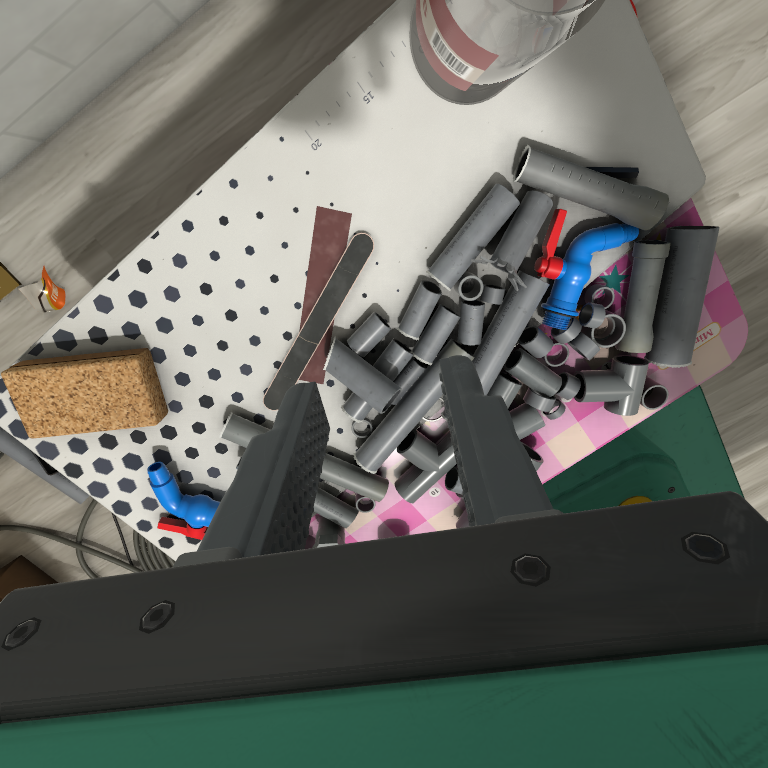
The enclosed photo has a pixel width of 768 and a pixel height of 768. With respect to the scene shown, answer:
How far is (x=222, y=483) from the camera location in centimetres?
44.0

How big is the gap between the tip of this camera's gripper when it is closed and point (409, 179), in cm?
25.3

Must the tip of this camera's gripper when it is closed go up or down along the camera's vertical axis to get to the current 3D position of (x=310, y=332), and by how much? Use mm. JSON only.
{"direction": "up", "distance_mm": 48}

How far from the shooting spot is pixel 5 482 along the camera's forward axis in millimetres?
734

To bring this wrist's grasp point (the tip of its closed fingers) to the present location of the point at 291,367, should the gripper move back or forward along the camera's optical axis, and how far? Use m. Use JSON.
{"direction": "forward", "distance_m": 0.241}

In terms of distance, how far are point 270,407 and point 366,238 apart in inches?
6.77

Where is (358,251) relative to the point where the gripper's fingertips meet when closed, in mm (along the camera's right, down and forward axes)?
(-20, -111, 207)

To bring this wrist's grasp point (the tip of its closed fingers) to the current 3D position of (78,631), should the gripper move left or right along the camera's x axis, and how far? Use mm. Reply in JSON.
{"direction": "left", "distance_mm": 42}

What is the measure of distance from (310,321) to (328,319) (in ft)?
0.050

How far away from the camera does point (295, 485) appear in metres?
0.111

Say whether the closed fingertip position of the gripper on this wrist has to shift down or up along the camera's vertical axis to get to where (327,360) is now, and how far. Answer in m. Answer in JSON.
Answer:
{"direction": "up", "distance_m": 0.023}

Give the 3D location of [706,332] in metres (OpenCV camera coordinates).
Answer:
(0.297, -0.047, 0.410)

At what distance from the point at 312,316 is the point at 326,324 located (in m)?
0.013

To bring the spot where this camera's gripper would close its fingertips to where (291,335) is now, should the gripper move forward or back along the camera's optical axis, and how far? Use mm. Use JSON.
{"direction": "forward", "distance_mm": 235}

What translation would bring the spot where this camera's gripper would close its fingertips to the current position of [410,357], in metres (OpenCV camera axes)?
(0.023, -0.026, 0.229)

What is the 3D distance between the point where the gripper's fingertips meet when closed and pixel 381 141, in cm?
26.0

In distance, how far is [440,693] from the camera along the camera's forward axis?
0.045 metres

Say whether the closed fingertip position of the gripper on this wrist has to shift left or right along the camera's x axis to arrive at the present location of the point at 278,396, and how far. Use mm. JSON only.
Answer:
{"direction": "left", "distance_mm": 95}

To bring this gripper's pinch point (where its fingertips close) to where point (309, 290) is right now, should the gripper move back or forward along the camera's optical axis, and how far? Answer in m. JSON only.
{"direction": "forward", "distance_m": 0.221}

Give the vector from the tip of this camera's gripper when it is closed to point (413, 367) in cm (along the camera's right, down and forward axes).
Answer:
(2.6, -1.8, 23.6)
